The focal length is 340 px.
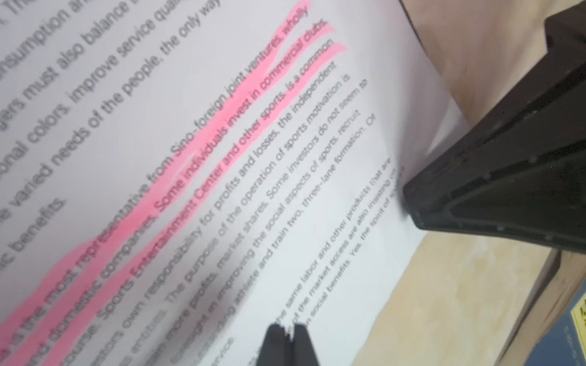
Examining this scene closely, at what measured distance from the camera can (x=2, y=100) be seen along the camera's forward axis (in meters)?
0.067

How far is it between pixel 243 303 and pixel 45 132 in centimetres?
6.9

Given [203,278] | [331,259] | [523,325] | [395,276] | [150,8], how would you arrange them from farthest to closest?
[523,325] → [395,276] → [331,259] → [203,278] → [150,8]

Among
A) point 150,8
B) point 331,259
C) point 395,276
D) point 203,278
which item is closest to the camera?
point 150,8

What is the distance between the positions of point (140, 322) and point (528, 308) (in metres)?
0.257

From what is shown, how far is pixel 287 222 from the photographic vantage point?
0.368ft

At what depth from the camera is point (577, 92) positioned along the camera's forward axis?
10.6 centimetres

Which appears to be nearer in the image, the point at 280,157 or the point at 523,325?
the point at 280,157

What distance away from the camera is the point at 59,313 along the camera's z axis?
81 millimetres

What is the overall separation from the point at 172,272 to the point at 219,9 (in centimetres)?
6.7

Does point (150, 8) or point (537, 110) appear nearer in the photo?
point (150, 8)

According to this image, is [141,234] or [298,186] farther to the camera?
[298,186]

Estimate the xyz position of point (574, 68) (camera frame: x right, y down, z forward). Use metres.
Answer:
(0.092, -0.036, 0.111)

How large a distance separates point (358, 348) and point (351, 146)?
0.261 feet

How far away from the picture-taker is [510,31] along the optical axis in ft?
0.569

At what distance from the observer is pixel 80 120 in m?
0.075

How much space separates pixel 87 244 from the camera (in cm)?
8.1

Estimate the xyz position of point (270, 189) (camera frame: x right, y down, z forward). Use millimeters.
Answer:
(-7, 2, 106)

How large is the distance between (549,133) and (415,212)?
0.051 metres

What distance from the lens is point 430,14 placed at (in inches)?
5.40

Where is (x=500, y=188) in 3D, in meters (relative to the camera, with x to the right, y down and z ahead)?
(0.077, 0.001, 0.129)

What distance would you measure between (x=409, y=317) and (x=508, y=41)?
140mm

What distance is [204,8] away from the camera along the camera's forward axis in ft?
0.277
